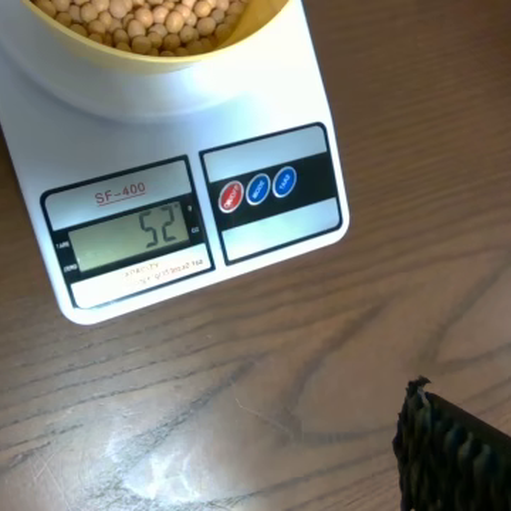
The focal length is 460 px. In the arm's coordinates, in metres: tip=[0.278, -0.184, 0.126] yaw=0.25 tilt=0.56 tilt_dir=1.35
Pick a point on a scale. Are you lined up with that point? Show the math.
Scale: pixel (179, 169)
Going straight down, the gripper lands at: (115, 333)
Error right in the image ≈ 0.025 m
Error up in the image ≈ 0.076 m
Image right, in the arm's axes = (cos(yaw), sin(yaw)) = (cos(0.25), sin(0.25)) = (0.969, 0.247)
Image up, in the arm's axes = (-sin(yaw), cos(yaw)) = (-0.247, 0.969)
Move = error right · image right + error up · image up = 0.025 · (0.969, 0.247) + 0.076 · (-0.247, 0.969) = (0.005, 0.080) m
Goal = tip + move = (0.278, -0.184) + (0.005, 0.080) = (0.283, -0.104) m
Length of the move = √(0.005² + 0.080²) = 0.080 m
Lined up (within 0.02 m)? 0.080 ≥ 0.02, so no
